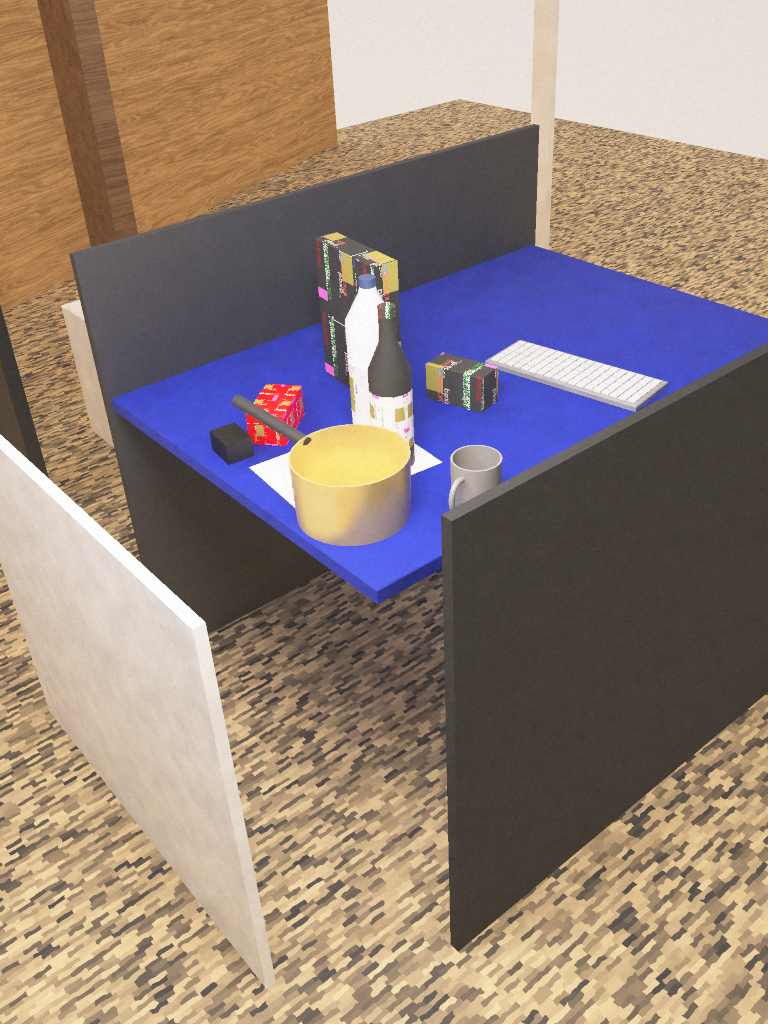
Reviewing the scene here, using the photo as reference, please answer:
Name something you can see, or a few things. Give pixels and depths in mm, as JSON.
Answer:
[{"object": "mug", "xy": [472, 479], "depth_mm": 1608}, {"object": "pot", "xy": [345, 466], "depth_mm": 1757}]

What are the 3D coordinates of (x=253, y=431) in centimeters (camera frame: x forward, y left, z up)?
(189.3, 24.7, 15.2)

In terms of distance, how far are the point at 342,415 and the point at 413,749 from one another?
0.759 m

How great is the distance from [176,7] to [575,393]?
13.092 feet

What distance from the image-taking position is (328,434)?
1.715m

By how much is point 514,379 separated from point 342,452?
511 millimetres

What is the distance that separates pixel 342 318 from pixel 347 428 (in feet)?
1.226

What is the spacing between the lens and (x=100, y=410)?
3.331 meters

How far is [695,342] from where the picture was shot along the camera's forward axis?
218.2 cm

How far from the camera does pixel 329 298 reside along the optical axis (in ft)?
6.616

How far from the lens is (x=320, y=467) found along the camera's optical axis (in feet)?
5.699

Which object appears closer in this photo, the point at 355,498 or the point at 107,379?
the point at 355,498

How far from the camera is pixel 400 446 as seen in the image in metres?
1.682

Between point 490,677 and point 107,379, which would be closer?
point 490,677

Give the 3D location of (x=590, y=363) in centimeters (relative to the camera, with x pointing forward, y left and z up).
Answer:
(208.5, -43.0, 30.9)

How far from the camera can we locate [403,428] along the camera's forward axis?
5.761 feet

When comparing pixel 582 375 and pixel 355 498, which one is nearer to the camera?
pixel 355 498

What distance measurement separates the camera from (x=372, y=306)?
1752mm
